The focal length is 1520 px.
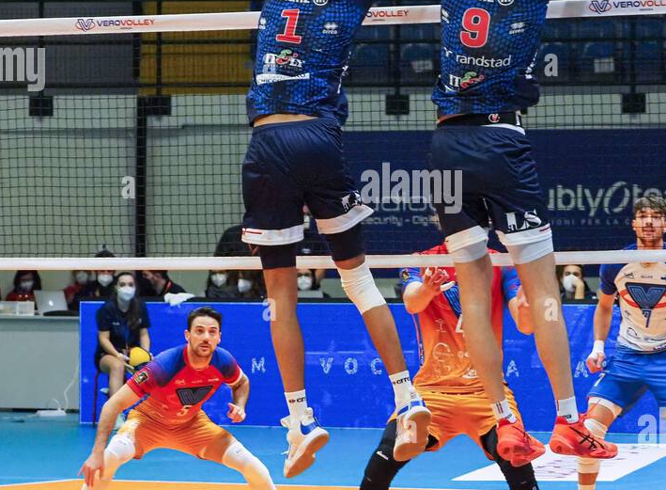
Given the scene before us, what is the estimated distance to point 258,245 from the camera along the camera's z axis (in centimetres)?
833

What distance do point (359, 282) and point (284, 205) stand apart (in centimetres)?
62

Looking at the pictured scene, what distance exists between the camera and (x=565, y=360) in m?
7.94

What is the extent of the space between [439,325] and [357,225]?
6.57ft

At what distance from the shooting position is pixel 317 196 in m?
8.21

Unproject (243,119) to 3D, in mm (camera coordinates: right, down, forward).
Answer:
(-1085, -1523, 18584)

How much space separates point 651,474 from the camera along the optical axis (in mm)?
14869

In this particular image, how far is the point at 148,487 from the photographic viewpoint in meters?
15.0

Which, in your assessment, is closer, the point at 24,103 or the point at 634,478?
the point at 634,478

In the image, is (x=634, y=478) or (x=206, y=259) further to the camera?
(x=634, y=478)

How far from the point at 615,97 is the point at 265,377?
5296 millimetres

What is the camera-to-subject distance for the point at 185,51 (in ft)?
68.9

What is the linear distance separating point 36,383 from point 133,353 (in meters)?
2.53

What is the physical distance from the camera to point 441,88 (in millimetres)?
8099

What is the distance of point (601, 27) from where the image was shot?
63.0ft

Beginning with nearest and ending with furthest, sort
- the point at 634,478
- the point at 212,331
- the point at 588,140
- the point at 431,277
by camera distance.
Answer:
the point at 431,277 → the point at 212,331 → the point at 634,478 → the point at 588,140

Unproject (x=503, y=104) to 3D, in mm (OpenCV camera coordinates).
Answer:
(885, -729, 7873)

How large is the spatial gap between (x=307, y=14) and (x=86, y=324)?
10822 mm

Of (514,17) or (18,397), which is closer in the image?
(514,17)

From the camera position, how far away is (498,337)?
9340mm

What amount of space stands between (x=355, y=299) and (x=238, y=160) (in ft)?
35.7

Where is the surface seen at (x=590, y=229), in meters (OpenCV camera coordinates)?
(2.99, -0.17, 17.52)

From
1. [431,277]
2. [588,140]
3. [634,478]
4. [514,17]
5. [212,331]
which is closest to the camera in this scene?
[514,17]
